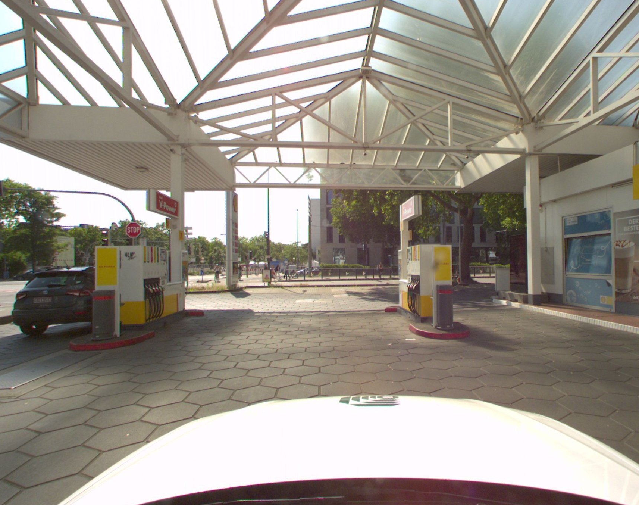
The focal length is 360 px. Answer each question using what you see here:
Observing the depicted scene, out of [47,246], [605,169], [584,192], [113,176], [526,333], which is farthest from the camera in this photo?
[47,246]

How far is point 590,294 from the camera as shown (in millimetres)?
9525

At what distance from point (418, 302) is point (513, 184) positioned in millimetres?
10241

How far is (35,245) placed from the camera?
62.2 metres

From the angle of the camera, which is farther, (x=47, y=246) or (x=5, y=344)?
(x=47, y=246)

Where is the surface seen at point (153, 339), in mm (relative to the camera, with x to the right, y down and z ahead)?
(-3336, 1766, 7908)

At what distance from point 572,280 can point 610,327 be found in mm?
3360

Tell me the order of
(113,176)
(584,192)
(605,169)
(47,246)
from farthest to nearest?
(47,246) > (113,176) > (584,192) > (605,169)

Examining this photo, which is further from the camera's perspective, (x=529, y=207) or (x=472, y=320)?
(x=529, y=207)

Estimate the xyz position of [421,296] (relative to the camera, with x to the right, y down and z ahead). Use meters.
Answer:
(2.45, 1.03, 8.34)

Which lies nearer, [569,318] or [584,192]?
[569,318]

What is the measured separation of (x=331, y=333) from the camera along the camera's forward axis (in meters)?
7.87

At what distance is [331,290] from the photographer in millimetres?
21287

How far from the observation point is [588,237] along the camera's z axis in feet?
32.0

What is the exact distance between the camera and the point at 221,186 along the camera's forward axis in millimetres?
16403

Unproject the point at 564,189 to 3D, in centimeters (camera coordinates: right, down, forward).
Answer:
(762, -194, 1039)

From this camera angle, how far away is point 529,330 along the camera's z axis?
7.34m

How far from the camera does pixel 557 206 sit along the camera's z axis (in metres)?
11.0

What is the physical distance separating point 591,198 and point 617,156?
1.42 metres

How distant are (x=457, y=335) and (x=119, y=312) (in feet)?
21.7

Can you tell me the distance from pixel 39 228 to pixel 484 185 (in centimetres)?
7057

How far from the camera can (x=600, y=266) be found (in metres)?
9.21

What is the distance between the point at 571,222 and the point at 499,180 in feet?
15.8
